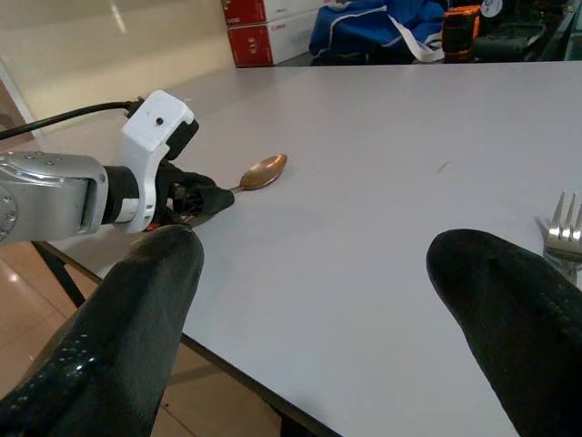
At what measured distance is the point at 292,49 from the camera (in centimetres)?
98.0

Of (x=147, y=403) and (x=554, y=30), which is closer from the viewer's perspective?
(x=147, y=403)

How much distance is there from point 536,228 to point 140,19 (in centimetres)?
89.2

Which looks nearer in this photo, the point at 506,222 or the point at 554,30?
the point at 506,222

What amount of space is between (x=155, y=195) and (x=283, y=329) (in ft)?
0.473

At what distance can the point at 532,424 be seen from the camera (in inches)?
2.71

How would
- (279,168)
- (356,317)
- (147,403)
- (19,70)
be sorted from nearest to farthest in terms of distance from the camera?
1. (147,403)
2. (356,317)
3. (279,168)
4. (19,70)

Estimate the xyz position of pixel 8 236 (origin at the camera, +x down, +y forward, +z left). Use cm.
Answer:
(1.1, 21.4, 16.5)

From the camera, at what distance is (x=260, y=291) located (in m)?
0.249

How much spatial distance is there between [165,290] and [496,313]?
6.8 centimetres

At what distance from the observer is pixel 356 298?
228mm

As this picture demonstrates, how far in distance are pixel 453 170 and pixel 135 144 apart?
0.270 m

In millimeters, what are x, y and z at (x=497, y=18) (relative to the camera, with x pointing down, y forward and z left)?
(-435, 806, -454)

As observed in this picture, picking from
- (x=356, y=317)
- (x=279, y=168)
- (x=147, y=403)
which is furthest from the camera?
(x=279, y=168)

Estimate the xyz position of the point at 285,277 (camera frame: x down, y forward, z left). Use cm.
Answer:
(4.2, 25.6, 0.4)

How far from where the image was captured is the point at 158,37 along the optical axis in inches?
33.69

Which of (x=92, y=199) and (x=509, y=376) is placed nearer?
(x=509, y=376)

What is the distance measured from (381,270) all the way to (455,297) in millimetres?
155

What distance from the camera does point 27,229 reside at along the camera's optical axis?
22.1 cm

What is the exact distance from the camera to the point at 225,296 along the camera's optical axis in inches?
9.85

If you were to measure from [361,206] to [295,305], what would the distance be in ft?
0.388

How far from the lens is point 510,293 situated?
71 millimetres

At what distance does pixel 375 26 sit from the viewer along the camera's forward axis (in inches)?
30.21
